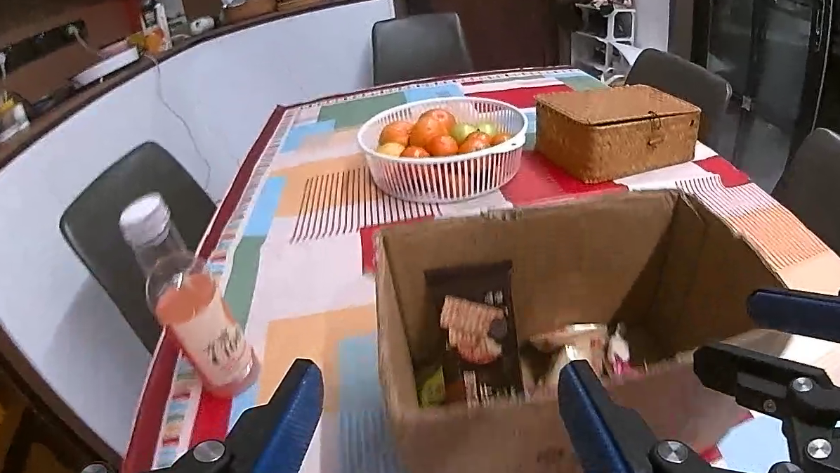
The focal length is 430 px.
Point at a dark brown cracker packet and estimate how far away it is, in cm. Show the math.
Pixel: (474, 381)
Edges: (441, 338), (515, 330)
Span in pixels = sqrt((515 - 441)^2 + (338 - 330)^2) = 74 px
Physical span: about 5.1 cm
Distance from the camera = focal length * physical span / span in pixels = 430 * 5.1 / 74 = 29.6 cm
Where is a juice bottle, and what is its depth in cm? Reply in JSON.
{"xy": [185, 299], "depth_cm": 30.0}
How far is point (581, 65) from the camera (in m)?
2.17
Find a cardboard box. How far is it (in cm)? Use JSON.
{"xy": [654, 261], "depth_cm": 32.4}
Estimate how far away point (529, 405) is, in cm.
16.8
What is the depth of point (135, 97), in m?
1.06
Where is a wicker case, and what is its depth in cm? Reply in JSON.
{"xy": [603, 134], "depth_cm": 55.1}
